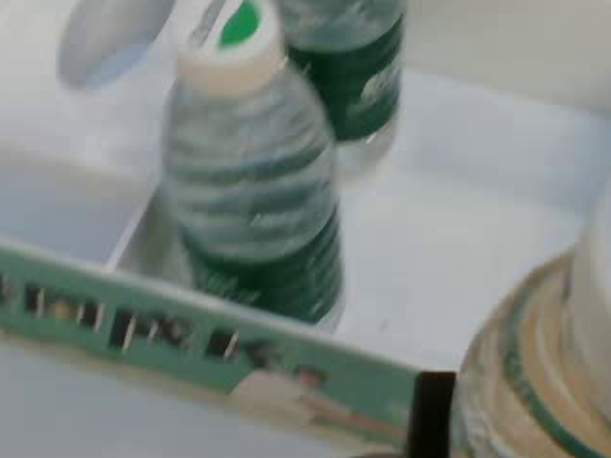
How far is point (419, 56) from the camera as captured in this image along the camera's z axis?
0.56 metres

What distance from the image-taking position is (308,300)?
440 millimetres

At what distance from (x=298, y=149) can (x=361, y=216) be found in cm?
15.4

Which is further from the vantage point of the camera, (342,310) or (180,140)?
(342,310)

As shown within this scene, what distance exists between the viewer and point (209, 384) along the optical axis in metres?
0.48

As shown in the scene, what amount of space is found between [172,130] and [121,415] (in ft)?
0.52

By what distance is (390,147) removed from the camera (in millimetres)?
534

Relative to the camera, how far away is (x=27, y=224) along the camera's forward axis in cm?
49.9

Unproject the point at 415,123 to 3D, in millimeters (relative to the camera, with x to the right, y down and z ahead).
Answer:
(52, -51, 547)

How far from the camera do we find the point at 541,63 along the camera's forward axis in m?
0.53

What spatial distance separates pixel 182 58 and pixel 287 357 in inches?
5.54

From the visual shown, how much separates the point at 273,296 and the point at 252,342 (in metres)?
0.02

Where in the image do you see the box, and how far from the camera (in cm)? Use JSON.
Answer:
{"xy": [29, 132], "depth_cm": 46.4}

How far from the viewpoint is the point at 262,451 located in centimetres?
46.9

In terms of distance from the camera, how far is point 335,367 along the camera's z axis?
425 mm

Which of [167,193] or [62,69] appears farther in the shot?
[62,69]

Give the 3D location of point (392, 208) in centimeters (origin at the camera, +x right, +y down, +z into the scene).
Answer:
(3.9, -0.9, 52.3)

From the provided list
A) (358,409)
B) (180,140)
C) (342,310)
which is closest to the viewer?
(180,140)
